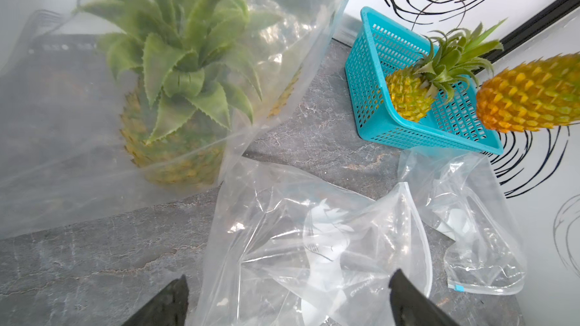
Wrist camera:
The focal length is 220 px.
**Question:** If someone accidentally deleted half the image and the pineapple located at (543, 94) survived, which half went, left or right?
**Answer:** left

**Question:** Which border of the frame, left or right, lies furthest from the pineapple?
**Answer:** left

